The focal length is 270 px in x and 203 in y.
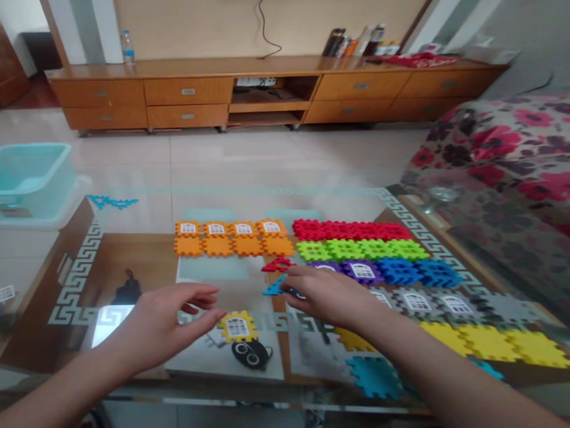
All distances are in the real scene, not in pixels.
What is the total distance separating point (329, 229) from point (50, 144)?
0.643m

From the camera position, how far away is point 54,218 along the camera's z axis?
457mm

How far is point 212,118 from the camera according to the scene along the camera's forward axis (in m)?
1.687

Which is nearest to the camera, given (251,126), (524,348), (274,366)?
(524,348)

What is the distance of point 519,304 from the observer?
56.4cm

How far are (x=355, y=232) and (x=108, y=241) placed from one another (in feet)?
2.454

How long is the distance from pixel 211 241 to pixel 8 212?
1.363ft

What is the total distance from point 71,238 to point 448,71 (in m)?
2.135

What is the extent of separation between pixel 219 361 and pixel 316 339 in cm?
27.8

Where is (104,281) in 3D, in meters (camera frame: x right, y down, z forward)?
(-0.516, 0.274, 0.684)

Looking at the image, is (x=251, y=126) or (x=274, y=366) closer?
(x=274, y=366)

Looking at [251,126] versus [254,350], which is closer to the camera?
[254,350]

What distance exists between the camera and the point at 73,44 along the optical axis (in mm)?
1256

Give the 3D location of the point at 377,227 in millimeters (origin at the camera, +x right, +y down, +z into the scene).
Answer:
(163, 34, 641)

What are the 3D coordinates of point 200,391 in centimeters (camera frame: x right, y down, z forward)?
(-19.7, 57.0, 64.0)

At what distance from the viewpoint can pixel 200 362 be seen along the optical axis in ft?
1.738

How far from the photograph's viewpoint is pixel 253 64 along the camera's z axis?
1.790m

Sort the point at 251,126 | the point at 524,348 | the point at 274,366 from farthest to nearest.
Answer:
the point at 251,126 > the point at 274,366 > the point at 524,348

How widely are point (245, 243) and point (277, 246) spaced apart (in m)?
0.058

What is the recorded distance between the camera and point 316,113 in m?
1.880

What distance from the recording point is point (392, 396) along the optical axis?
40.0cm

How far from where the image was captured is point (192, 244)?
1.605ft
